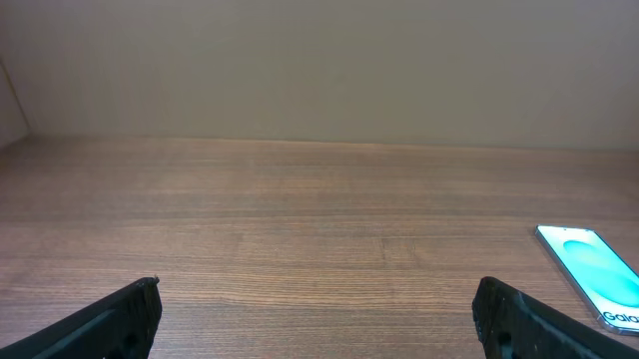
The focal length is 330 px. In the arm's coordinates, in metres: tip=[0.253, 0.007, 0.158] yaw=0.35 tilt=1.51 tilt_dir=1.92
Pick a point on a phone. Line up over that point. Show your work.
Phone: at (604, 279)
Spot straight below the gripper: below the image
Error right in the image ≈ 0.299 m
Error up in the image ≈ 0.173 m
Image right, in the arm's axes = (cos(yaw), sin(yaw)) = (cos(0.35), sin(0.35)) = (0.939, 0.343)
Image up, in the arm's axes = (-sin(yaw), cos(yaw)) = (-0.343, 0.939)
Move = error right × image right + error up × image up = 0.299 × (0.939, 0.343) + 0.173 × (-0.343, 0.939) = (0.221, 0.265) m
Goal = tip + move = (0.253, 0.007) + (0.221, 0.265) = (0.474, 0.272) m
Length of the move = √(0.221² + 0.265²) = 0.345 m
Already lined up (within 0.02 m)? 0.345 ≥ 0.02, so no
